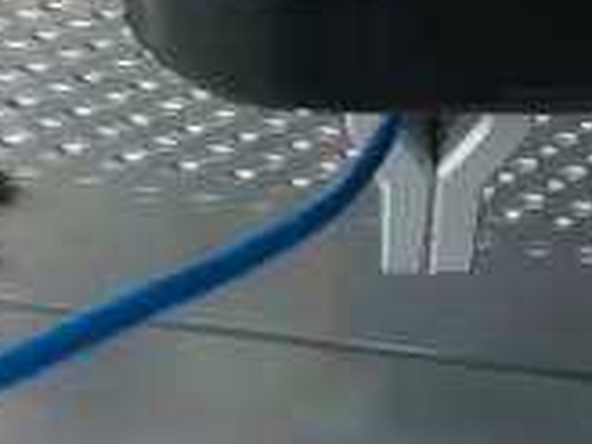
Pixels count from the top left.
Tell me how far into the scene point 185,337 sits, measured from the camera. Answer in centimetres. Answer in JSON.
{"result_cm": 33.2}

What distance is point 243,377 from the camera at? Answer in centimetres. Answer in JSON.
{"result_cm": 32.6}

What distance is point 27,424 from the camera at? Answer in centimetres. Answer in JSON.
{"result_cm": 30.2}

What's the range from the camera to point 315,243? Answer in centimetres. Answer in JSON.
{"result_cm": 37.0}

What's the distance from my viewpoint to point 19,268? Answer in centimetres. Answer in JSON.
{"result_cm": 33.9}

Give me the depth of point 247,283. Answer in centimetres. Answer in JSON.
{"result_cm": 35.2}

how far between point 416,286 and point 27,424
Answer in centimetres. Answer in JSON.
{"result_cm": 13.3}

How far does the camera sit from point 416,286? Answer in centimetres. Answer in JSON.
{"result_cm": 36.4}

